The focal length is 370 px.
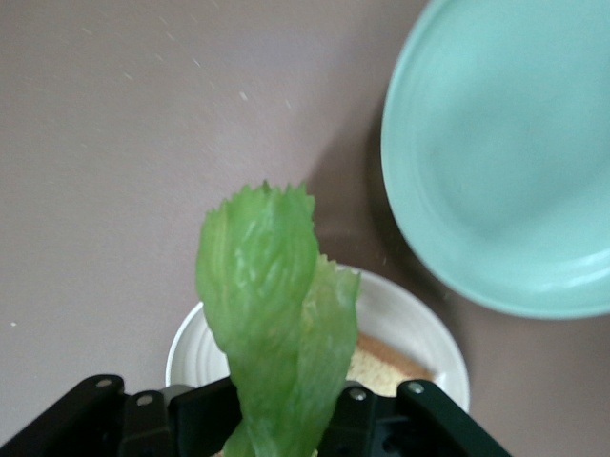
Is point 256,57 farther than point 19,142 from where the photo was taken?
No

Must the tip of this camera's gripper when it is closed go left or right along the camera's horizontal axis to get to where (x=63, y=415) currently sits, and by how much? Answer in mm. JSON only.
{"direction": "left", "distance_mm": 49}

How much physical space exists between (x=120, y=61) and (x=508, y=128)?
0.228 meters

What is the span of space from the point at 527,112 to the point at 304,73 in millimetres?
126

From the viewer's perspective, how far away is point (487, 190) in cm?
21.4

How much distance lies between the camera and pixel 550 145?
0.673 feet

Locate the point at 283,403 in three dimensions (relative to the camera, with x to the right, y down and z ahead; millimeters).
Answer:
(-7, 49, 104)

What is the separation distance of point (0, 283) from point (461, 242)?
0.325 meters

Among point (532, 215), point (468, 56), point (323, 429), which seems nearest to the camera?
point (323, 429)

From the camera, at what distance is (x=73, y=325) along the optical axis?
27.5cm

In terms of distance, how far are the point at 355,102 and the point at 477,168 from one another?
0.080 meters

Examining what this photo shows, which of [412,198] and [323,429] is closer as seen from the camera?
[323,429]

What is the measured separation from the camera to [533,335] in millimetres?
243

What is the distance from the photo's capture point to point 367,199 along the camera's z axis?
22.6 cm

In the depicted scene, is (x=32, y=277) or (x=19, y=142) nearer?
(x=19, y=142)

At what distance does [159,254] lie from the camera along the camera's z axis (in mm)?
252

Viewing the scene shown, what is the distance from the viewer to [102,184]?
9.50 inches

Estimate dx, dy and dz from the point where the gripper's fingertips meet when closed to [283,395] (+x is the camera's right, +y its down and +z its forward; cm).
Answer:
(0.4, -1.2, -5.9)

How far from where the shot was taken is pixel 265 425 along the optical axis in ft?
0.341

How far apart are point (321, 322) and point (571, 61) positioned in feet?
0.640

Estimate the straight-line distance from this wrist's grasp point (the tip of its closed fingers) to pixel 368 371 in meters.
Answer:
0.091

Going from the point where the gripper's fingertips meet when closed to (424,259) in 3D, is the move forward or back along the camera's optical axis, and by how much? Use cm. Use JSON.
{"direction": "forward", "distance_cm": 4.0}

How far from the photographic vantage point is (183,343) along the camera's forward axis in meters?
0.242

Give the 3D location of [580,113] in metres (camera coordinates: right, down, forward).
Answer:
(0.149, -0.064, 0.199)

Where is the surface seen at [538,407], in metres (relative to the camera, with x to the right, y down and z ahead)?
(0.163, 0.125, 0.258)

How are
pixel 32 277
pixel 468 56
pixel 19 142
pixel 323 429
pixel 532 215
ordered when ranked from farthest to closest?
pixel 32 277 > pixel 19 142 > pixel 532 215 > pixel 468 56 > pixel 323 429

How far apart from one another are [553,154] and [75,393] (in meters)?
0.244
